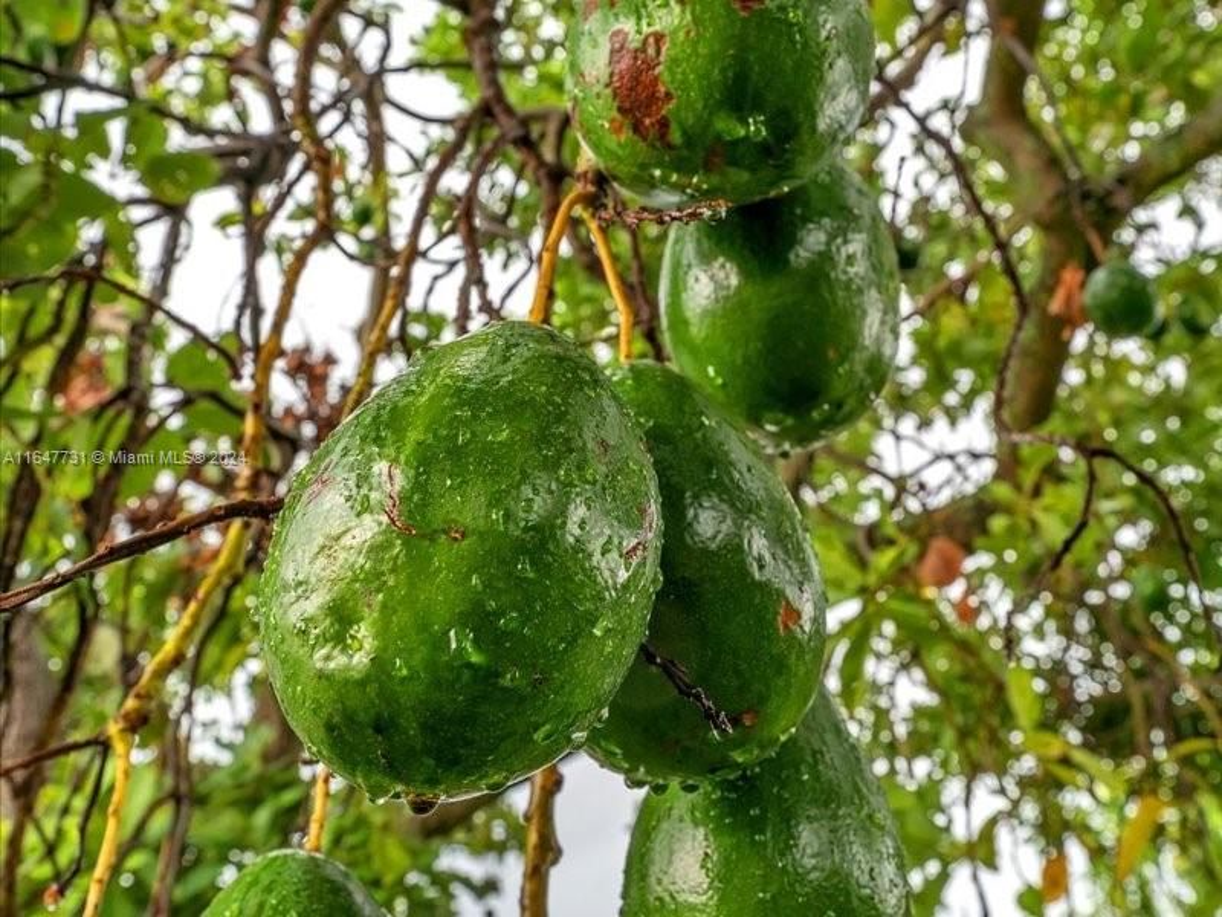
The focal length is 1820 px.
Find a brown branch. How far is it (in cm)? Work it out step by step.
Location: (662, 214)
Edge pixels: (594, 217), (729, 210)
Size in the image = √((729 - 594)² + (217 - 210)²) = 135 px
Physical size ≈ 4.3 cm
Distance = focal length · physical size / size in the image = 1820 · 4.3 / 135 = 58.0 cm
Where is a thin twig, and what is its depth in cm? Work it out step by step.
Location: (688, 690)
Edge pixels: (642, 644), (732, 731)
Size in the image = √((732 - 642)² + (731 - 644)²) = 125 px
Physical size ≈ 3.9 cm
Distance = focal length · physical size / size in the image = 1820 · 3.9 / 125 = 56.8 cm
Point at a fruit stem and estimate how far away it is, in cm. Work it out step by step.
Location: (613, 283)
Edge pixels: (587, 210), (631, 359)
Size in the image = √((631 - 587)² + (359 - 210)²) = 155 px
Physical size ≈ 5.4 cm
Distance = focal length · physical size / size in the image = 1820 · 5.4 / 155 = 63.4 cm
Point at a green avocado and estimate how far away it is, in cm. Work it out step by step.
Location: (465, 570)
Edge pixels: (364, 786), (570, 341)
Size in the image = √((570 - 364)² + (786 - 341)²) = 490 px
Physical size ≈ 13.7 cm
Distance = focal length · physical size / size in the image = 1820 · 13.7 / 490 = 50.9 cm
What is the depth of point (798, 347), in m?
0.73
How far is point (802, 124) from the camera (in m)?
0.64
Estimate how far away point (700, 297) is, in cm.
75.6
